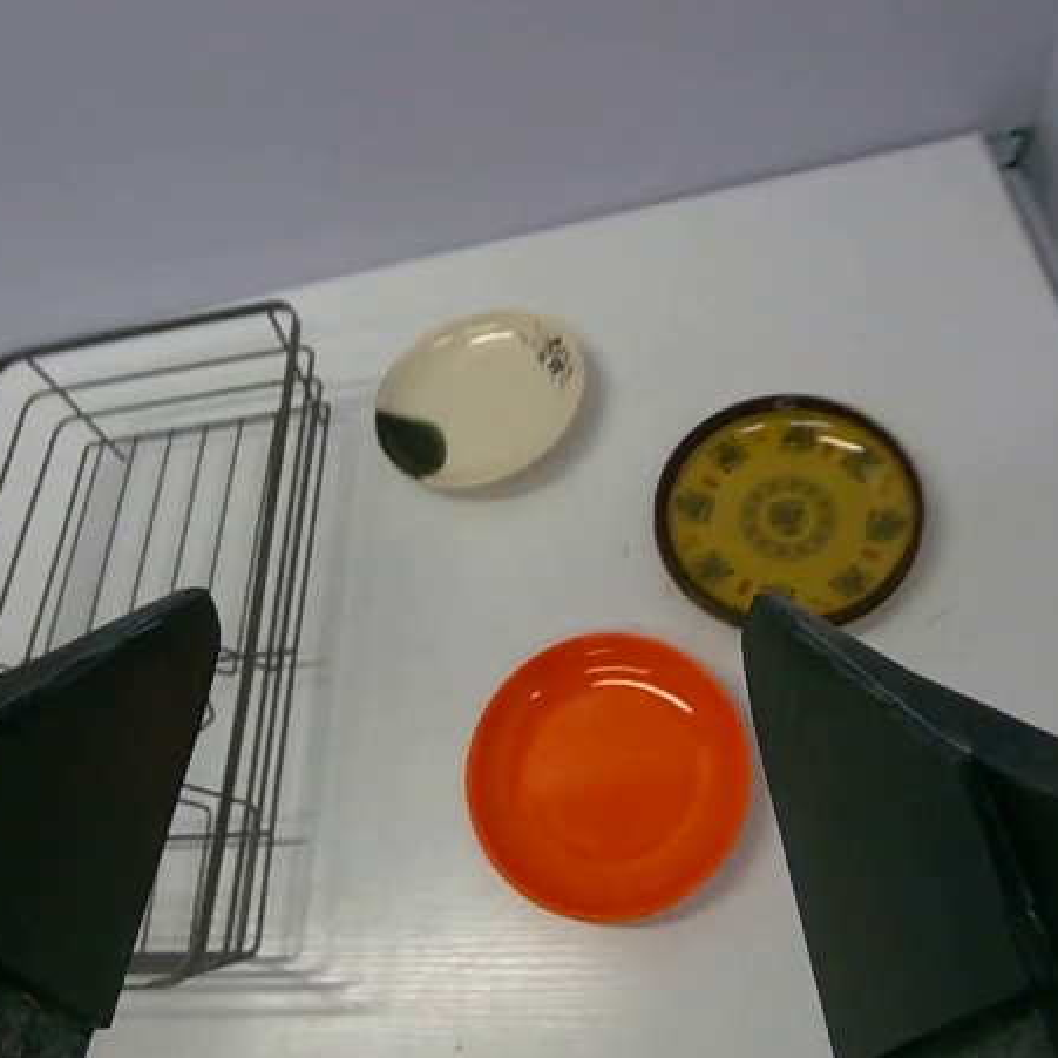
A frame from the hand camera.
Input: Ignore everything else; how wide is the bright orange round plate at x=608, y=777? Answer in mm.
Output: 149 millimeters
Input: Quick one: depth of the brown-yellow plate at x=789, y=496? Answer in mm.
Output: 546 millimeters
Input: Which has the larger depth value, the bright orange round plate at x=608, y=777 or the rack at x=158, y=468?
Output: the rack
